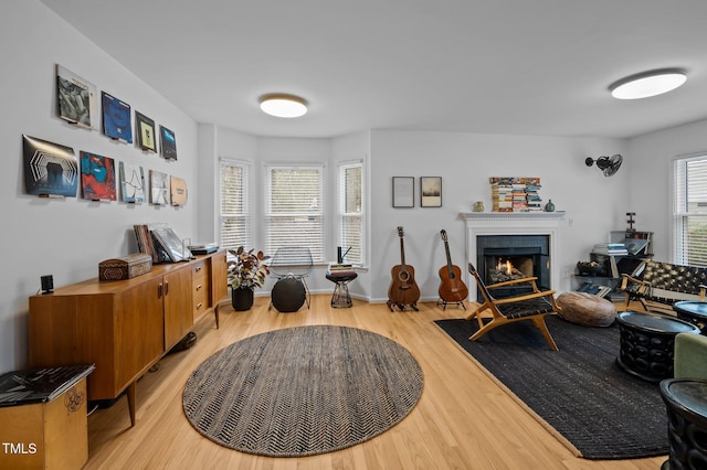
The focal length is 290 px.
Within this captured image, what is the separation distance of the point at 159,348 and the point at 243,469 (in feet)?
3.56

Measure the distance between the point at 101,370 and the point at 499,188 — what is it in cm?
490

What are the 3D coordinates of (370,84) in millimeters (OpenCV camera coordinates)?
(169, -1487, 2855)

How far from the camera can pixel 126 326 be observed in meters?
1.67

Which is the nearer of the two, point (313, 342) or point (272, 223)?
point (313, 342)

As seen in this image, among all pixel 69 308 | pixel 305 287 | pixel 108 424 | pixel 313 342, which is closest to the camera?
pixel 69 308

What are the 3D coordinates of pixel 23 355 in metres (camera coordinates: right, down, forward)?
(-1.82, 0.67, 1.60)

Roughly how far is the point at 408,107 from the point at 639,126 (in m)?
3.52

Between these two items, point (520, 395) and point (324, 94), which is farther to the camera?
point (324, 94)

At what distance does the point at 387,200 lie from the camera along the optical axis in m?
4.38

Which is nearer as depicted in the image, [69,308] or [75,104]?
[69,308]

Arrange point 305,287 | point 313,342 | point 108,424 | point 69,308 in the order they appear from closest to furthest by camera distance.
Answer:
point 69,308 → point 108,424 → point 313,342 → point 305,287

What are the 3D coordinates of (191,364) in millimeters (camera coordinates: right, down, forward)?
(-1437, 1152, 2570)

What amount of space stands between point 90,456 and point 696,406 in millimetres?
2934

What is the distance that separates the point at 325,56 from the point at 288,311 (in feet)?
10.1

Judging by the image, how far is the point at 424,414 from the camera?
1.89 metres

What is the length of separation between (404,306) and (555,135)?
143 inches

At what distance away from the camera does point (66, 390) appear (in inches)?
52.7

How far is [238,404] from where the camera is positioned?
1988mm

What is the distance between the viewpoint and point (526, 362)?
254 cm

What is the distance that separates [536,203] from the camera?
459cm

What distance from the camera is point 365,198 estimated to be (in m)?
4.48

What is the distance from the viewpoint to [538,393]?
2088 millimetres
